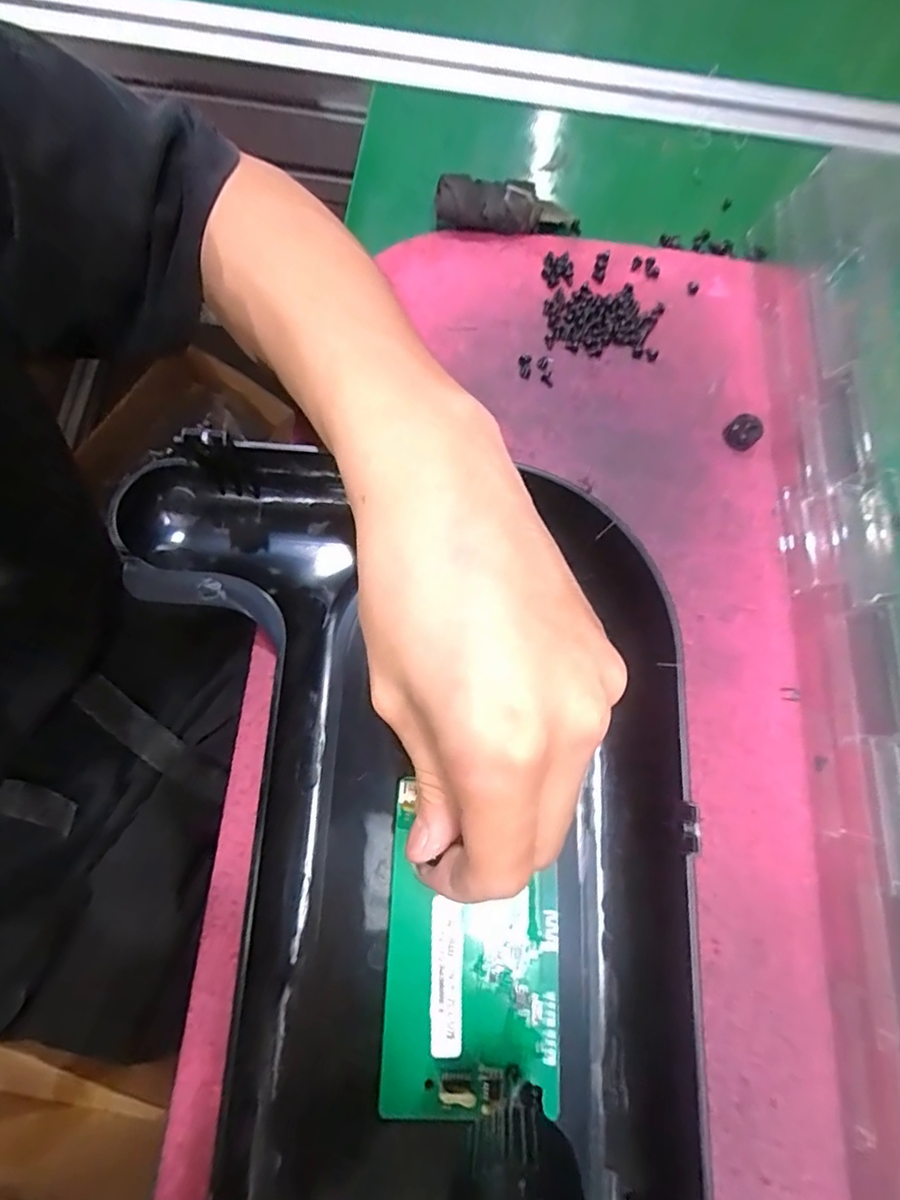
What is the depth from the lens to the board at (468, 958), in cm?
19.9
